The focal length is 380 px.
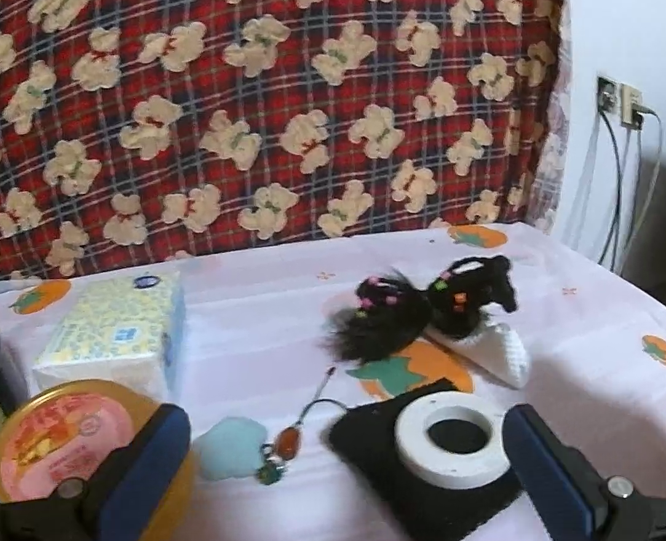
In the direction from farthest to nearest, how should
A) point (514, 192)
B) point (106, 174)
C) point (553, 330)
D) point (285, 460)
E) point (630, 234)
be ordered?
point (630, 234)
point (514, 192)
point (106, 174)
point (553, 330)
point (285, 460)

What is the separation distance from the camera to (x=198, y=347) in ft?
0.94

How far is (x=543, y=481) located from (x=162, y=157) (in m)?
0.45

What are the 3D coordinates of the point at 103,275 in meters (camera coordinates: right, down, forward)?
(-0.300, 0.001, 0.427)

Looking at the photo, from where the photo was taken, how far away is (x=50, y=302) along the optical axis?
1.191ft

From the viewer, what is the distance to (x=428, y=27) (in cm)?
41.0

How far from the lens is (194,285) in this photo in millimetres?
393

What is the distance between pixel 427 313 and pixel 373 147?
0.28 m

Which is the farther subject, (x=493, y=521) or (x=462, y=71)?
(x=462, y=71)

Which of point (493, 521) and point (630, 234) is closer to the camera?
point (493, 521)

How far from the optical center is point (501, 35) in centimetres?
43.8

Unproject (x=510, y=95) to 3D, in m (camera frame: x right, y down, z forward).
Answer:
(0.263, -0.271, 0.480)

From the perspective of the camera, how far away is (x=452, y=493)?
0.14m

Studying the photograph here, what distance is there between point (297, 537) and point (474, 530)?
0.277ft

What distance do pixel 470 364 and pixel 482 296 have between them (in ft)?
0.17

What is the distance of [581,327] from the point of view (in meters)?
0.29

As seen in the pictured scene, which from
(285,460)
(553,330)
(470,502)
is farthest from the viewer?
(553,330)

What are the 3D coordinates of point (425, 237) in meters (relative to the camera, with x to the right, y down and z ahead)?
(0.129, -0.047, 0.513)

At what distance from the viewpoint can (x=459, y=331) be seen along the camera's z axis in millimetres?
267

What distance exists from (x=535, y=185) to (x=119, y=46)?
2.007 feet

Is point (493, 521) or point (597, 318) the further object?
point (597, 318)

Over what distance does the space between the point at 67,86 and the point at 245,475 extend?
0.43 meters

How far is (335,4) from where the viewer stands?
36.5 cm
